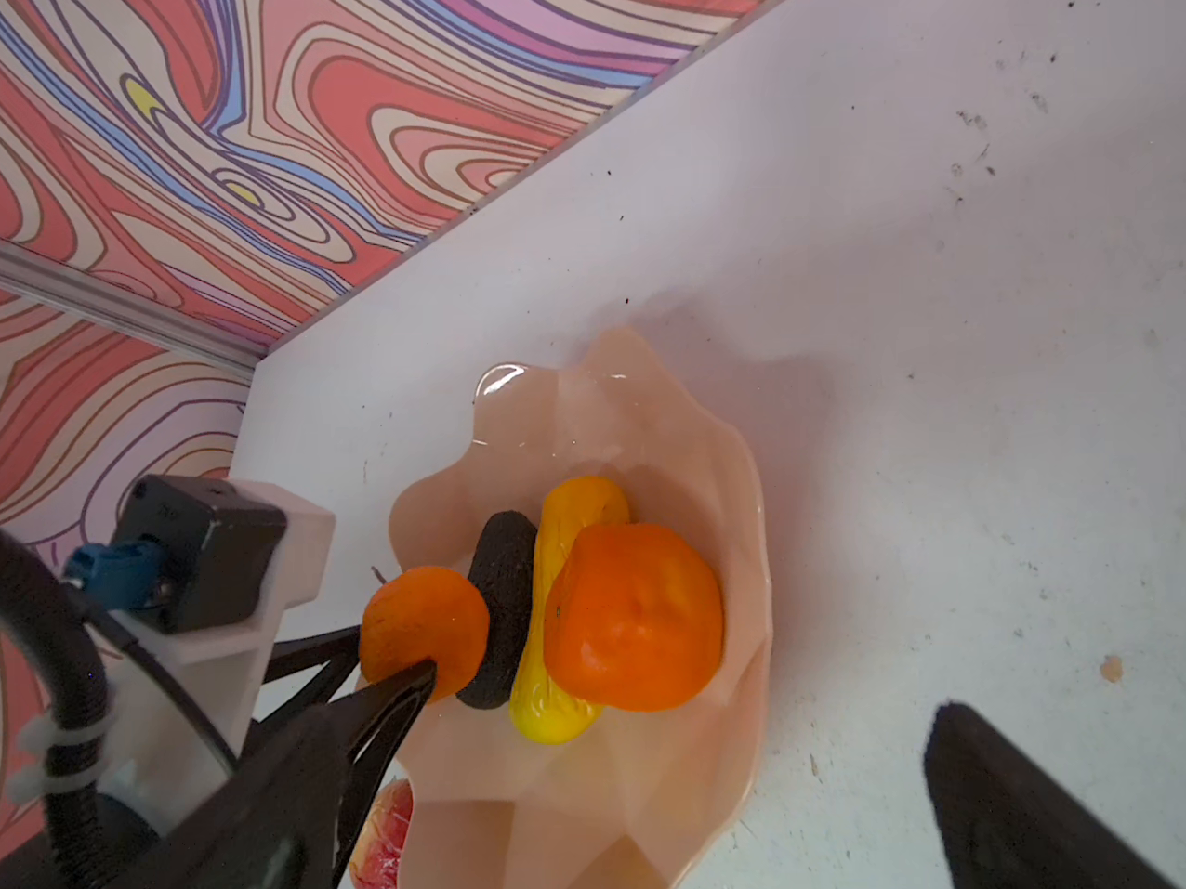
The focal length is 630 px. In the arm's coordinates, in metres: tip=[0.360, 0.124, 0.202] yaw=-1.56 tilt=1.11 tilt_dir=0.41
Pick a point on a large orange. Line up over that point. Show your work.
Large orange: pixel (633, 620)
Spot straight below the gripper: (943, 740)
Offset right in the picture ≈ -0.085 m
Offset up in the picture ≈ 0.039 m
Picture right, in the arm's axes = (cos(yaw), sin(yaw)) = (cos(-1.56), sin(-1.56)) = (0.011, -1.000)
Picture up, in the arm's axes = (-sin(yaw), cos(yaw)) = (1.000, 0.011)
Move = offset right × picture right + offset up × picture up = -0.085 × (0.011, -1.000) + 0.039 × (1.000, 0.011) = (0.038, 0.085) m
Target = tip + move = (0.360, 0.124) + (0.038, 0.085) = (0.398, 0.209) m
Length of the move = √(0.038² + 0.085²) = 0.093 m
Lined up before the move (within 0.02 m)? 0.093 ≥ 0.02, so no
